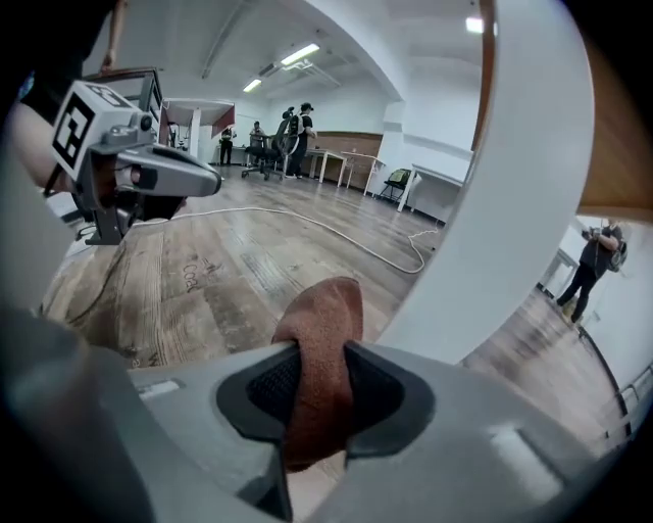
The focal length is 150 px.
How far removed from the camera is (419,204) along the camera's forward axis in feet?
8.90

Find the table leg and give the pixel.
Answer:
[501,204]

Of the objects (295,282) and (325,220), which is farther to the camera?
(325,220)

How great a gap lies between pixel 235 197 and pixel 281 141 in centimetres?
167.9

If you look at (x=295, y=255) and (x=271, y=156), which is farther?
(x=271, y=156)

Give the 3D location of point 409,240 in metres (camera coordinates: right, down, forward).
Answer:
(0.536, -0.148, 0.952)

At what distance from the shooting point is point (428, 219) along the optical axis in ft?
8.43

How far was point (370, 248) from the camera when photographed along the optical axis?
65.7cm

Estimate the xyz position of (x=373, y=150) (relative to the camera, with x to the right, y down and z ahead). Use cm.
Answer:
(100.2, -252.0, 293.2)

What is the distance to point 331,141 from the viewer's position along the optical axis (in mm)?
3502

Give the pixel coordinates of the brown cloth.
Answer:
[323,317]

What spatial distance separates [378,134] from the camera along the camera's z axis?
270.7cm

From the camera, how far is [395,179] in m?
2.50

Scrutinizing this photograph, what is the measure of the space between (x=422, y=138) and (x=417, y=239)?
2692 millimetres

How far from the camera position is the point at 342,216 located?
3.376 ft

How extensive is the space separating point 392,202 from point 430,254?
267.8 centimetres

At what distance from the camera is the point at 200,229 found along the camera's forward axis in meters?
0.47

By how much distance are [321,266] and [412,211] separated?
3.14m

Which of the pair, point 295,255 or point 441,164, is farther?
point 441,164
